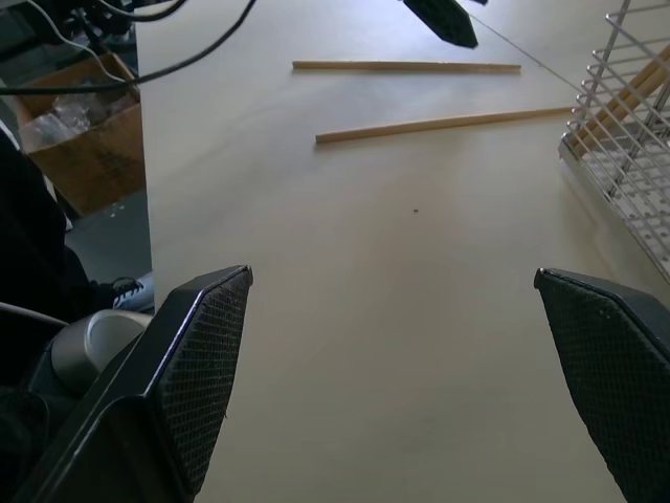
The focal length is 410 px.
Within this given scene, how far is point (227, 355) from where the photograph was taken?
84 mm

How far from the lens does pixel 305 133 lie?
0.387m

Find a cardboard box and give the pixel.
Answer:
(85, 126)

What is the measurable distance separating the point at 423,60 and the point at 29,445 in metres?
0.482

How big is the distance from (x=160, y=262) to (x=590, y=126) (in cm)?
33.5

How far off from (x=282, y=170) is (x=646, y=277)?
27.1cm

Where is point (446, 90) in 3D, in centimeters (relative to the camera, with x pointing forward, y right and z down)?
(40.4, 11.4, -15.7)

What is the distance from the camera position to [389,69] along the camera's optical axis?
0.440m

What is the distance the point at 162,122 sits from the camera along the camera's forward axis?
0.428 meters

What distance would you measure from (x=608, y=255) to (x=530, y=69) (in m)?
0.238

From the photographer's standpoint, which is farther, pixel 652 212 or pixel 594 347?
pixel 652 212

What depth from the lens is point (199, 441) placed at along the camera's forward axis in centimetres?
6.8

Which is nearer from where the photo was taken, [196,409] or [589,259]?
[196,409]

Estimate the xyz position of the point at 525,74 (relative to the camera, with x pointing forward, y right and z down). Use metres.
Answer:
(0.407, 0.194, -0.175)

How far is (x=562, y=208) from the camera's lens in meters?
0.295

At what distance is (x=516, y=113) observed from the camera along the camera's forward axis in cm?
36.3

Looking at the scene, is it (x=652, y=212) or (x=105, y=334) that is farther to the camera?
(x=105, y=334)

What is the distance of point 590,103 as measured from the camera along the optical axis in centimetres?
29.4
